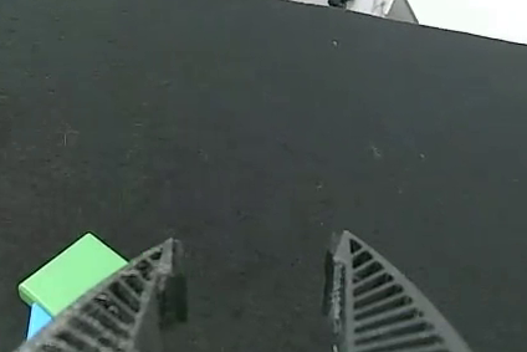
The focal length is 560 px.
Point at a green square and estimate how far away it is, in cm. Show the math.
Location: (75, 271)
Opposite edges: (34, 302), (108, 247)
Size in pixels = √((108 - 34)² + (302 - 247)²) = 92 px
Real size ≈ 3.2 cm
Distance from the camera = focal length × real size / size in pixels = 560 × 3.2 / 92 = 19.5 cm
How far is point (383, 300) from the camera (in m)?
0.11
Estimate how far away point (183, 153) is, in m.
0.26
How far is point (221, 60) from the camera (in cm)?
31.4
